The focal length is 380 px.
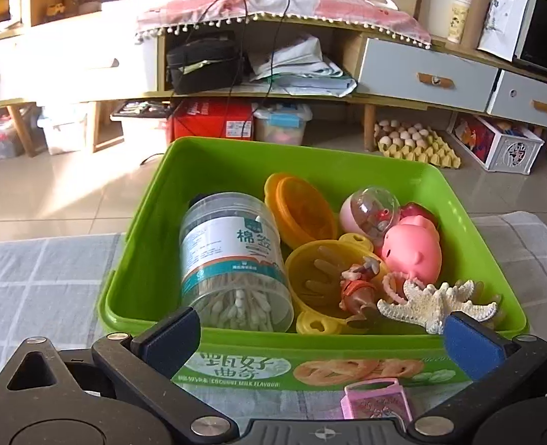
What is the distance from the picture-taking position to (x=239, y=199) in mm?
250

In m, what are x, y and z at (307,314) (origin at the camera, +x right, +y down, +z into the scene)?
(0.020, 0.057, 0.231)

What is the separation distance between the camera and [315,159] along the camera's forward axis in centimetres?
34.0

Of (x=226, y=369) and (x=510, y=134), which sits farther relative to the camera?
(x=510, y=134)

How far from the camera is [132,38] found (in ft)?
2.81

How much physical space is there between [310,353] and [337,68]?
986 millimetres

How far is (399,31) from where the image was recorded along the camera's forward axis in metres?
0.92

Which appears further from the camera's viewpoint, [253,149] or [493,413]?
[253,149]

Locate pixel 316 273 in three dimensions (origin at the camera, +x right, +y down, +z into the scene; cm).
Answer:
(3.0, 3.6, 26.6)

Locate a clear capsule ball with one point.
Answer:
(369,209)

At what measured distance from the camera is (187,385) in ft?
0.71

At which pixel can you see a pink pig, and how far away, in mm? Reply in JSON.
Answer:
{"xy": [411, 251], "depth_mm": 260}

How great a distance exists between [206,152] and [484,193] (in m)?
1.06

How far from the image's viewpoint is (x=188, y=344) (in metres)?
0.13

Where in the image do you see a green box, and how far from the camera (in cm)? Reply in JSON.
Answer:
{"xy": [142, 239], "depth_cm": 23.9}

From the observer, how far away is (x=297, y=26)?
1.04 m

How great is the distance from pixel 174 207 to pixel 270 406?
18.5cm

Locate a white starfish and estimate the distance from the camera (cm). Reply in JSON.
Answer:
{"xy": [432, 302], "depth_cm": 19.9}

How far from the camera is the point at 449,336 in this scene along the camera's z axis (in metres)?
0.13

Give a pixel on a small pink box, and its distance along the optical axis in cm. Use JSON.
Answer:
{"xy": [376, 399], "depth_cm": 20.1}

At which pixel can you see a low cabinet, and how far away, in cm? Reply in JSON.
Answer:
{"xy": [427, 71], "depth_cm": 99.6}

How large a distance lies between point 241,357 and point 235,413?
43 mm

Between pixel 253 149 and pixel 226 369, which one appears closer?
pixel 226 369
